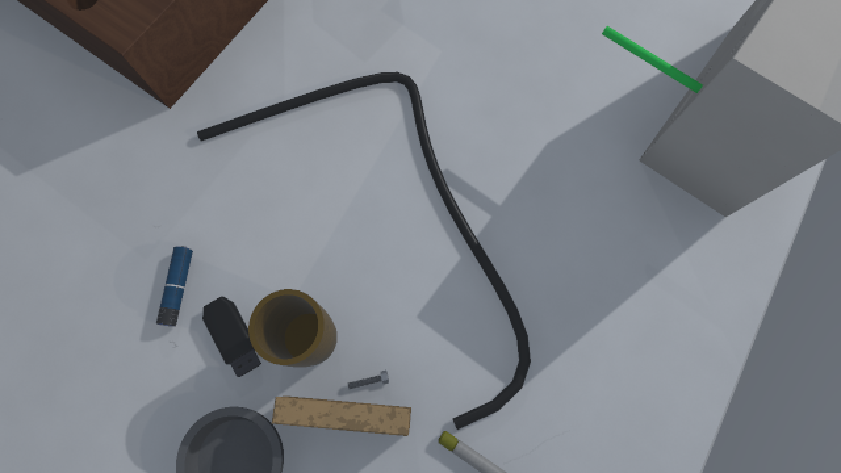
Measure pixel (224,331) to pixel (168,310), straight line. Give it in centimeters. 3
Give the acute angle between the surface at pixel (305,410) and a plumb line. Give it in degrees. 90
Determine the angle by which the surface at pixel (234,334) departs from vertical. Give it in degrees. 89
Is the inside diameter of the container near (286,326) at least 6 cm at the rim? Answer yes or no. No
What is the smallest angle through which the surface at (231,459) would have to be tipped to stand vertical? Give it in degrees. 90
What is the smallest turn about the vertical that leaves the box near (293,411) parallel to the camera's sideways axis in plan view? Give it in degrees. 5
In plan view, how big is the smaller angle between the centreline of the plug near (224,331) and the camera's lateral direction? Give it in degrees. 58
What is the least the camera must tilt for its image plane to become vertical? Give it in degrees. 75
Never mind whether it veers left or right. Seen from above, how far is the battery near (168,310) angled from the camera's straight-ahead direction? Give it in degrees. 8
